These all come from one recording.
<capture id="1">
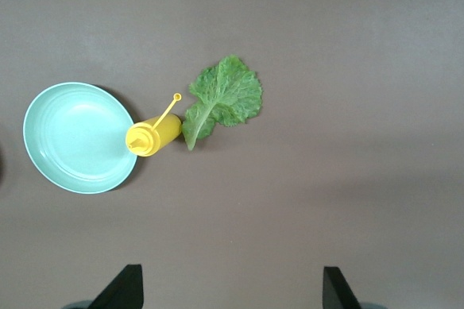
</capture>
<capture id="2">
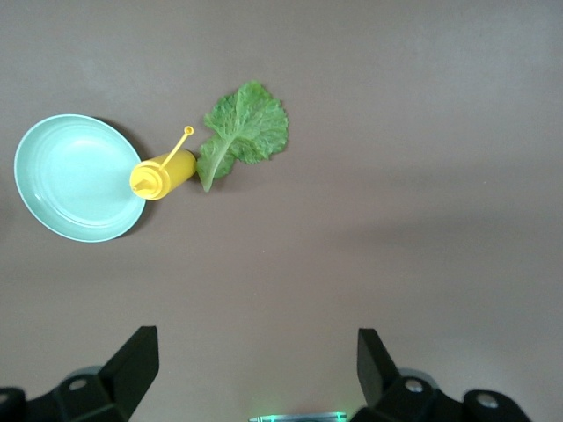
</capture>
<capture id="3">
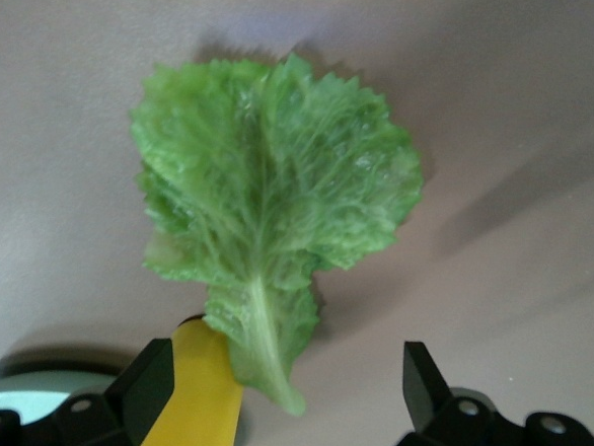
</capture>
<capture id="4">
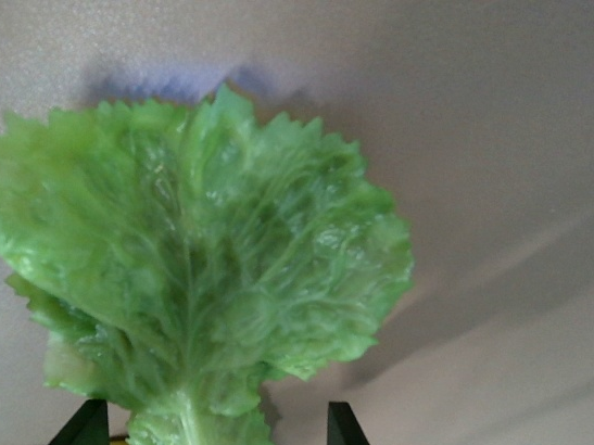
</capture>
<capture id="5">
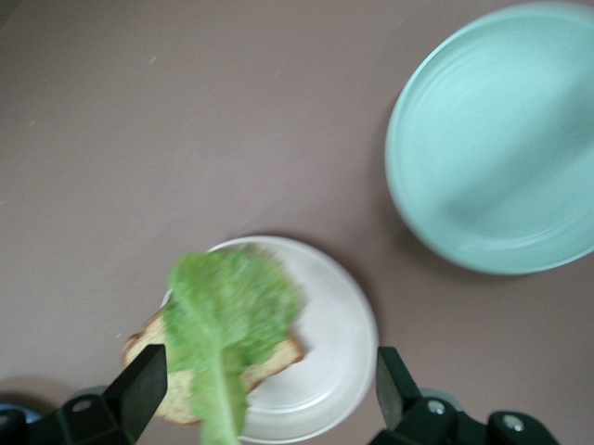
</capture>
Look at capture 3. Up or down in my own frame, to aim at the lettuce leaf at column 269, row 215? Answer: up
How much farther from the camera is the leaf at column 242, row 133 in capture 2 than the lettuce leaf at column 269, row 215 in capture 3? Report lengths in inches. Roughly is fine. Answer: 14 inches
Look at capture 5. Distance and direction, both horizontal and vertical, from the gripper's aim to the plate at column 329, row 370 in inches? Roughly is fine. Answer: right: 2 inches, down: 4 inches
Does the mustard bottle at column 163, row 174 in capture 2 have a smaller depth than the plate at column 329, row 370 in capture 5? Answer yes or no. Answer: no
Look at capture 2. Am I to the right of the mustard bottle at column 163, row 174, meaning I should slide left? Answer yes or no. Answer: yes
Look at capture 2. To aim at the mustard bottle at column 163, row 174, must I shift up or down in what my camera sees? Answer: up
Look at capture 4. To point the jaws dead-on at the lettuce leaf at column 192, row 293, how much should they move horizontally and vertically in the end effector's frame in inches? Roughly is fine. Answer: left: 0 inches, up: 2 inches
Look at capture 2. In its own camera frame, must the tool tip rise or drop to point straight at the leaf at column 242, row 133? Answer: up
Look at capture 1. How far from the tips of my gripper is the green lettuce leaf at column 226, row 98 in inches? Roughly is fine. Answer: 16 inches
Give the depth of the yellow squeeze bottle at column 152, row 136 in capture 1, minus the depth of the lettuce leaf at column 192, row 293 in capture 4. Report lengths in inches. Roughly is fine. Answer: 12 inches
